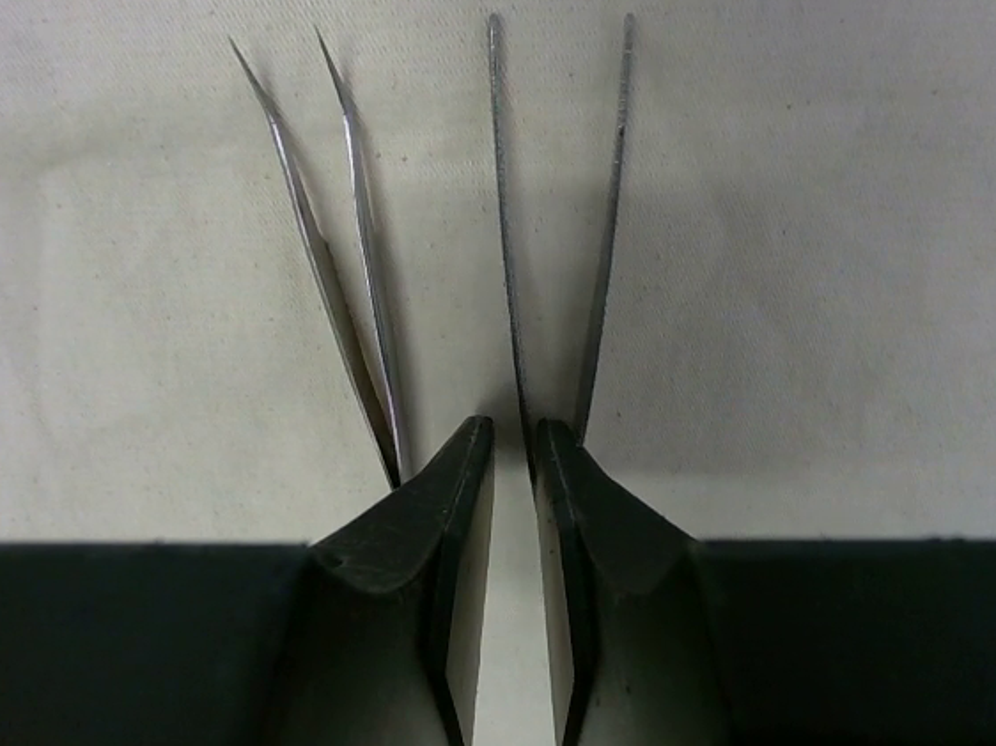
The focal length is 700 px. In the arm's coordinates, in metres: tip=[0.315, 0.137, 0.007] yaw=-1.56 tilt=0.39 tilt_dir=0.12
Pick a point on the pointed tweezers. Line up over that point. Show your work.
Pointed tweezers: at (316, 245)
Where the gripper would land: (502, 419)
Gap right in the picture ≈ -0.036 m
Gap up in the picture ≈ 0.039 m
Picture right, in the arm's axes = (cos(yaw), sin(yaw)) = (cos(-1.56), sin(-1.56)) = (0.011, -1.000)
Picture up, in the arm's axes = (-sin(yaw), cos(yaw)) = (1.000, 0.011)
Move = gap right * picture right + gap up * picture up = -0.036 * (0.011, -1.000) + 0.039 * (1.000, 0.011) = (0.039, 0.036) m
New position = tip + move = (0.315, 0.137) + (0.039, 0.036) = (0.354, 0.173) m
Distance to move = sqrt(0.039^2 + 0.036^2) = 0.053 m
Lined up to begin with (within 0.02 m)? 0.053 >= 0.02, so no
